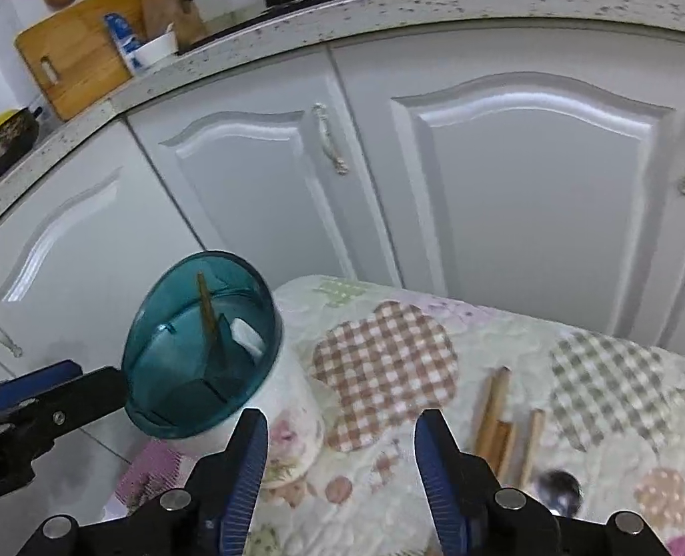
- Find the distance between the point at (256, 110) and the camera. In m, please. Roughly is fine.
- 0.54 m
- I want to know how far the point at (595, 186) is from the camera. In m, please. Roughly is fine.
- 0.41 m
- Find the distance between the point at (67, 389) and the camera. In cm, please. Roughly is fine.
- 13 cm
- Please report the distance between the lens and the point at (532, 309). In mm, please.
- 589 mm
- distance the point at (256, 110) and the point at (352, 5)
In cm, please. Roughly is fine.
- 23 cm
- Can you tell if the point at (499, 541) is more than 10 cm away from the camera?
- Nope
